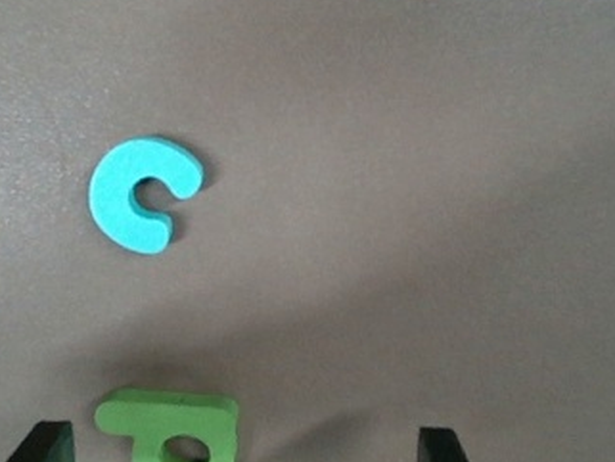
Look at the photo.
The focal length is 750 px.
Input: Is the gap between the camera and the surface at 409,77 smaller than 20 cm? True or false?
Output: true
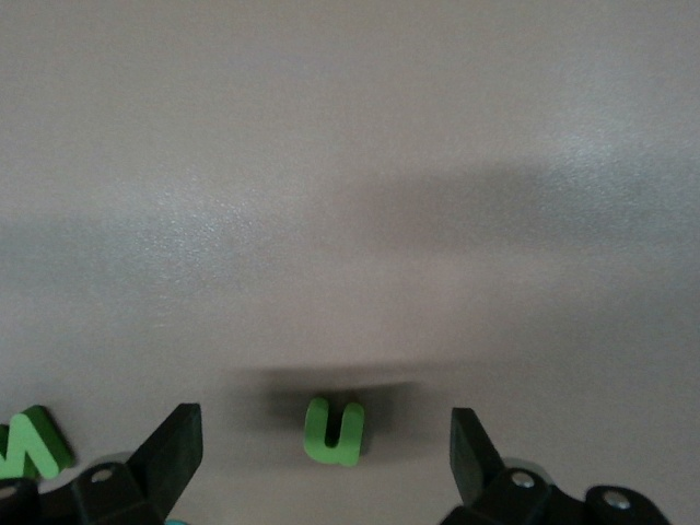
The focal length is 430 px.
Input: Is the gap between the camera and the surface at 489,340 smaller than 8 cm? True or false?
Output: false
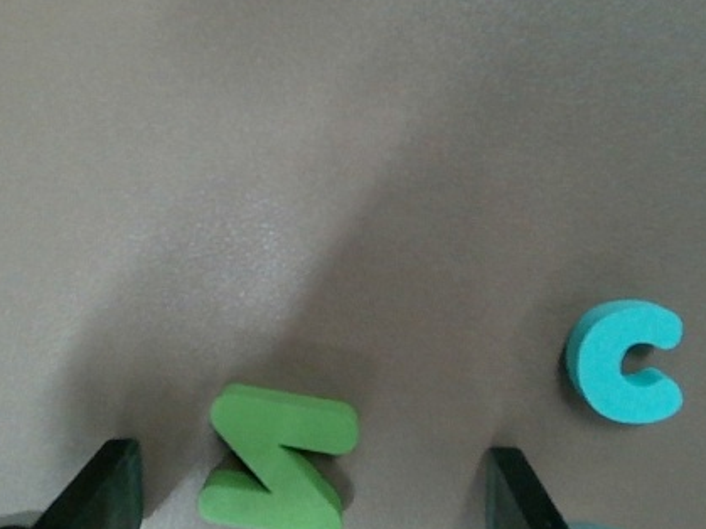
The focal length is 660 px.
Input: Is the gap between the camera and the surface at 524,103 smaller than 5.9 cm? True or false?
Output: false
